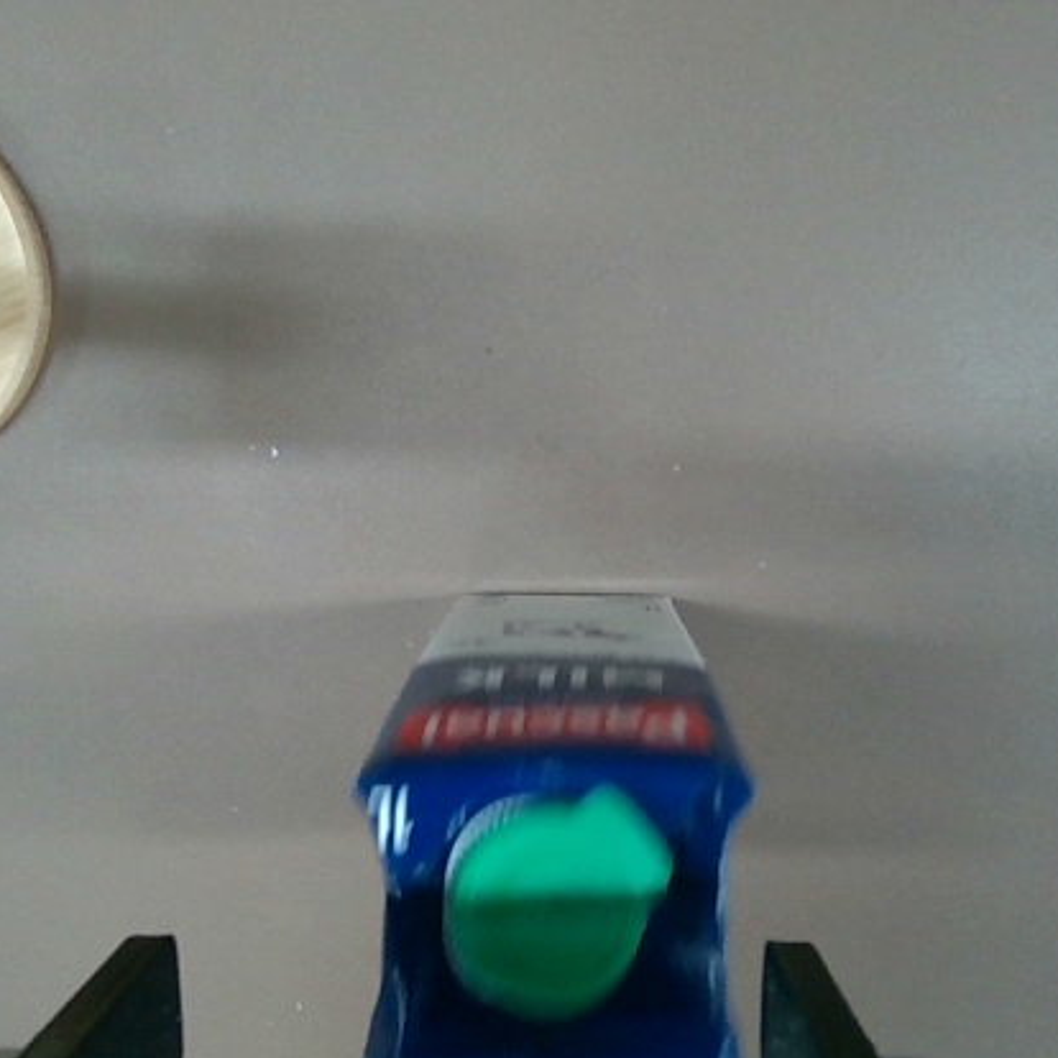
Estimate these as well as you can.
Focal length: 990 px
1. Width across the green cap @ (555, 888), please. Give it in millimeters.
approx. 33 mm
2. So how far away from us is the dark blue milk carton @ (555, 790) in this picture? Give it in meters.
approx. 0.162 m
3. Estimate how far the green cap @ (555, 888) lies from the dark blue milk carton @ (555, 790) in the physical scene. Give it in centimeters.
approx. 1.5 cm
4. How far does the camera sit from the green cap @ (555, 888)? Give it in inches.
approx. 6.2 in
